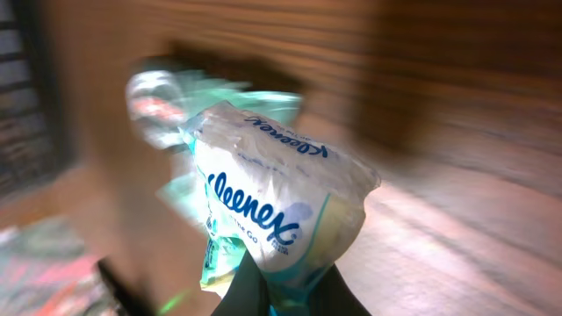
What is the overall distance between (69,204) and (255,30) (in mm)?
709

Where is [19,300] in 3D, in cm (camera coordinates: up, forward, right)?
(-43.3, 85.1, -77.7)

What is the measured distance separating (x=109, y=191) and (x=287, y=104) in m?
0.39

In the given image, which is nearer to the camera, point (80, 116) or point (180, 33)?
point (180, 33)

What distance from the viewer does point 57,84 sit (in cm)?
40.8

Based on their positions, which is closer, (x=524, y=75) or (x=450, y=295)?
(x=524, y=75)

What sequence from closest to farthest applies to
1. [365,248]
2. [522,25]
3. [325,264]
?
1. [325,264]
2. [522,25]
3. [365,248]

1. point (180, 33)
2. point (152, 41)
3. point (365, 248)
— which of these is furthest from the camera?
point (152, 41)

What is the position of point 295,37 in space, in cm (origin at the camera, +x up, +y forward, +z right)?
(5.9, 14.2, 0.8)

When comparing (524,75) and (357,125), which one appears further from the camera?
(357,125)

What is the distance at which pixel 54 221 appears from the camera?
33.86 inches

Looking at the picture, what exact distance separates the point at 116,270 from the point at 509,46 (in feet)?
2.19

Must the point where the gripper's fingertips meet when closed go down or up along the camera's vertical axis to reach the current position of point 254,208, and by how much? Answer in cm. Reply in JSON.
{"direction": "up", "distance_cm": 2.1}

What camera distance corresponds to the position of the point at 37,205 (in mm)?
812

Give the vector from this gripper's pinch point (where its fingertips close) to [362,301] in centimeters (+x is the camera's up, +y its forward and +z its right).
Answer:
(-5.1, 7.4, 5.0)

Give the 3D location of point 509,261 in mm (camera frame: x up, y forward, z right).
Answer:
(-41, 111, 91)

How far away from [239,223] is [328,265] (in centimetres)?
2.5

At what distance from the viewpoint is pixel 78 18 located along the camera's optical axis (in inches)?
11.85

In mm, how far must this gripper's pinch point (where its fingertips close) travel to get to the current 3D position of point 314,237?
33

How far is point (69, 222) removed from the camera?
0.73 m

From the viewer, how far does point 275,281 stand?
69mm

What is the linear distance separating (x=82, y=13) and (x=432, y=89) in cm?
33.8

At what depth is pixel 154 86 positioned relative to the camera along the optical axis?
0.623 ft

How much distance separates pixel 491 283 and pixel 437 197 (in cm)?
4.2

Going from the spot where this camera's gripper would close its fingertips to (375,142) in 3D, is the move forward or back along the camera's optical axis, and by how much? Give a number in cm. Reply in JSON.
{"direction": "forward", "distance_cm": 3.7}

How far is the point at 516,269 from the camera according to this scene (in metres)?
0.11

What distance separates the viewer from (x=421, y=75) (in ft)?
0.36
